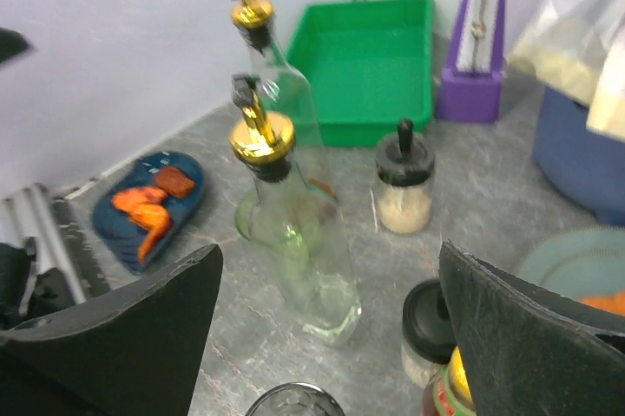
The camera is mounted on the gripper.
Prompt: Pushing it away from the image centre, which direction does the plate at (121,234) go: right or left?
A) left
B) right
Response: A) left

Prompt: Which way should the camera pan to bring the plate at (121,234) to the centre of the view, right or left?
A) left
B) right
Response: A) left

